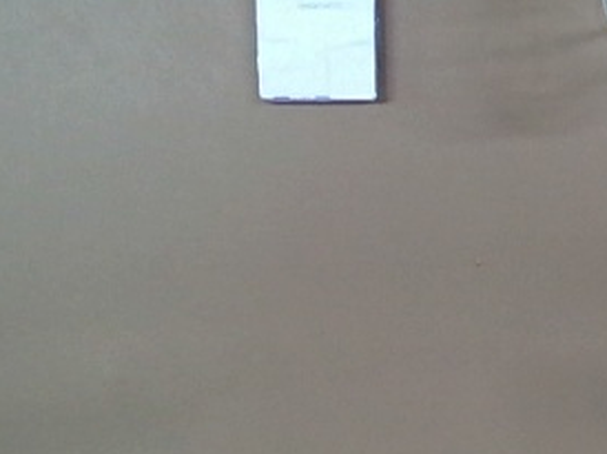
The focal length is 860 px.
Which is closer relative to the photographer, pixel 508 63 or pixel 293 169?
pixel 508 63

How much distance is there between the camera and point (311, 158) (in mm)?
566

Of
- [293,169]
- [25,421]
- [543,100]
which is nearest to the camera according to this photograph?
[543,100]

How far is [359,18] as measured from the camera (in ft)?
1.73

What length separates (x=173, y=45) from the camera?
573 millimetres

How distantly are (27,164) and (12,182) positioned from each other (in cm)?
1.6

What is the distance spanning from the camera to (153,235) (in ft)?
1.96

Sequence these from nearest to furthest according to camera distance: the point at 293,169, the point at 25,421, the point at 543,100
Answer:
the point at 543,100 → the point at 293,169 → the point at 25,421

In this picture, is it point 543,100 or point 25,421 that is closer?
point 543,100

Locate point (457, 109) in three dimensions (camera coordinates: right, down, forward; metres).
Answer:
(0.098, -0.075, 0.541)

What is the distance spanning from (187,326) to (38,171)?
14.0cm

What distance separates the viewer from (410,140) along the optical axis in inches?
21.66

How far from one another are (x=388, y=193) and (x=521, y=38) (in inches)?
5.12

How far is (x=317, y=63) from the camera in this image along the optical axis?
54.0 cm

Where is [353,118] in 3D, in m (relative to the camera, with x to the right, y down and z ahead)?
(0.033, -0.070, 0.556)

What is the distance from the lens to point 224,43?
0.57m

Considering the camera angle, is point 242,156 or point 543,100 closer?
point 543,100

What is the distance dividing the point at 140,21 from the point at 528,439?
374 millimetres

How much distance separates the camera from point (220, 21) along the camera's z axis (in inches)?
22.21

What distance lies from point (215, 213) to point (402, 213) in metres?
0.12

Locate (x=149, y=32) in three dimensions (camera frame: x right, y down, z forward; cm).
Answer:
(-9.5, -12.4, 57.5)

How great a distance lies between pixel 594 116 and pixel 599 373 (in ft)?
0.56

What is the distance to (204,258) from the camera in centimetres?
59.2
